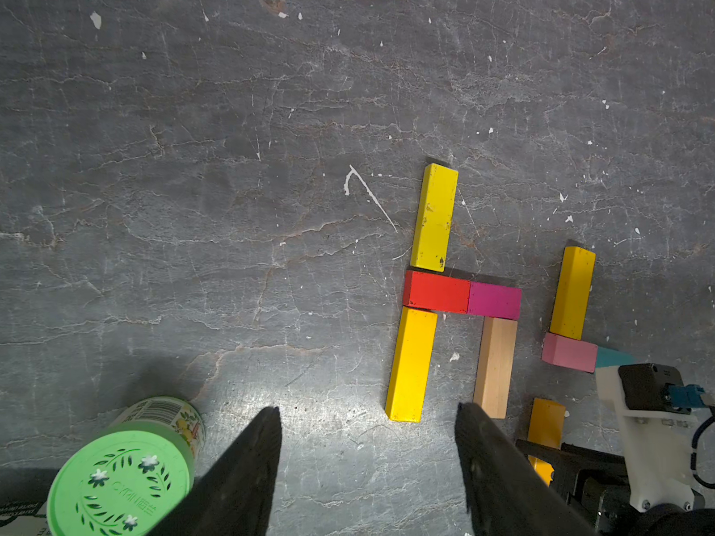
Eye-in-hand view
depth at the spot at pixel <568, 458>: 9.3 inches
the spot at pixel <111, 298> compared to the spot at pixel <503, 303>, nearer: The spot at pixel <111, 298>
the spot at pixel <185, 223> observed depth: 9.0 inches
